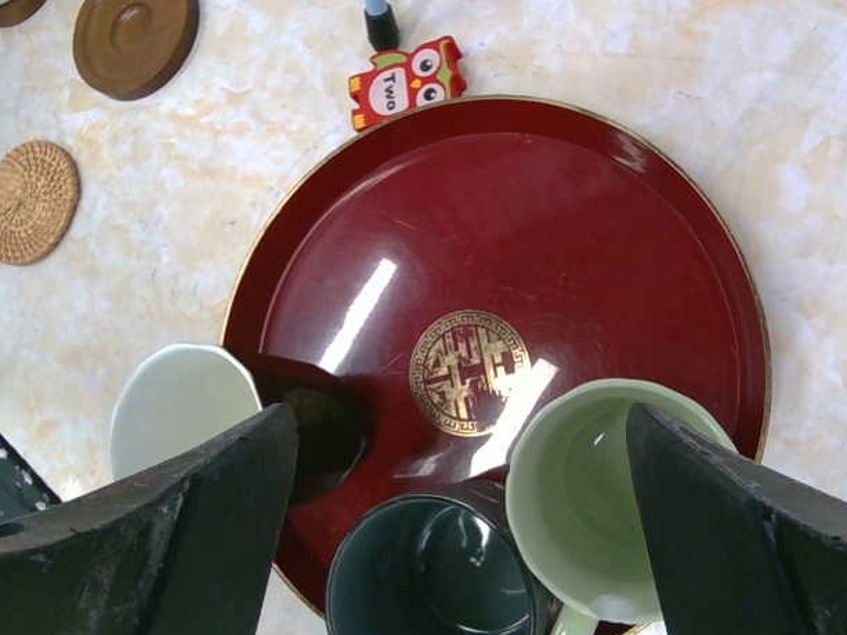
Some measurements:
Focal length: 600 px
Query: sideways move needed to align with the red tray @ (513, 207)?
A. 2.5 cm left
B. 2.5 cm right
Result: B. 2.5 cm right
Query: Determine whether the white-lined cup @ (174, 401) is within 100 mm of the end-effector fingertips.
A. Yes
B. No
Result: B. No
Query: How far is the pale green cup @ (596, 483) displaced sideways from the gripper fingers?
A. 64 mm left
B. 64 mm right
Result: B. 64 mm right
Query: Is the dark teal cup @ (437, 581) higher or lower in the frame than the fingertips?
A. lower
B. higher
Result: A. lower
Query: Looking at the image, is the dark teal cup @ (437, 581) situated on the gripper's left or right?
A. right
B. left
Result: B. left
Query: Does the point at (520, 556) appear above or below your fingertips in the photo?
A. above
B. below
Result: B. below
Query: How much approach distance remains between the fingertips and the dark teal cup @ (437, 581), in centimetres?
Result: 2.4 cm
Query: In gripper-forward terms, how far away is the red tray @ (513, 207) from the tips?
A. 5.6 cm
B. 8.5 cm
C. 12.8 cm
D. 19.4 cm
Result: D. 19.4 cm
